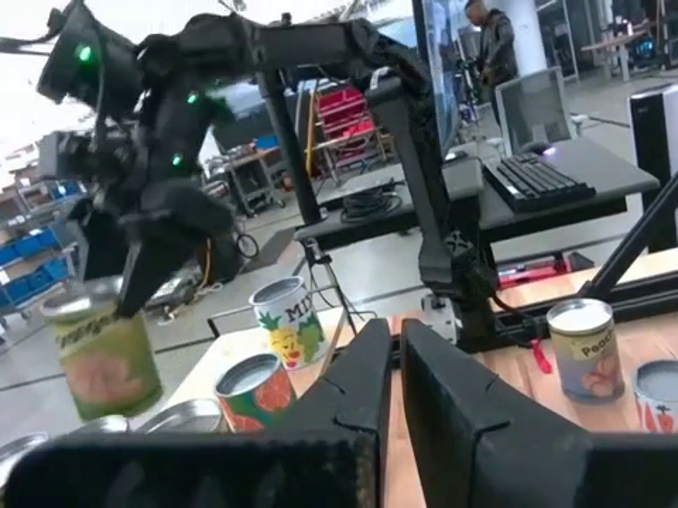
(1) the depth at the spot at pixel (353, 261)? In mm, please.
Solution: 3916 mm
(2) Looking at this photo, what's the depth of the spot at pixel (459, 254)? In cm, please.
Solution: 62.3 cm
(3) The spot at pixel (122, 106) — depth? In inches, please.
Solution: 15.3 in
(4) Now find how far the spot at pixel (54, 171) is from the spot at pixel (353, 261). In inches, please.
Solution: 141.3 in
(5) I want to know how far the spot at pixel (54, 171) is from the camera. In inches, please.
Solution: 13.6 in
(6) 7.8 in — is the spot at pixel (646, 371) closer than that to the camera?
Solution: no
